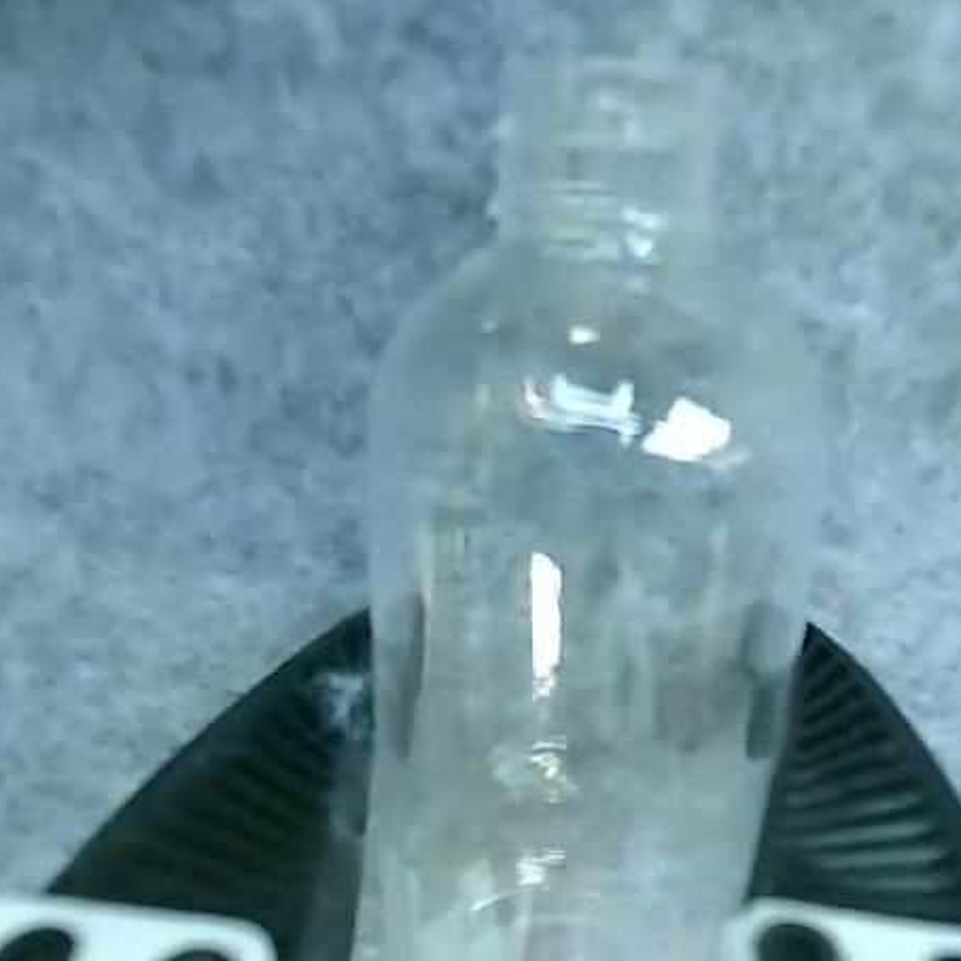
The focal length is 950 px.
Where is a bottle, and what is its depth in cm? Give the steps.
Location: (595, 467)
Edge pixels: (370, 509), (819, 509)
Span in the image = 819 - 370 = 449 px
Actual span ≈ 5.1 cm
Distance from the camera = focal length × actual span / span in the image = 950 × 5.1 / 449 = 10.8 cm
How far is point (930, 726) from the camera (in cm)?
12.5
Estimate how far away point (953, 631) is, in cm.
12.0
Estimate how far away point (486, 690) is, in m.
0.114
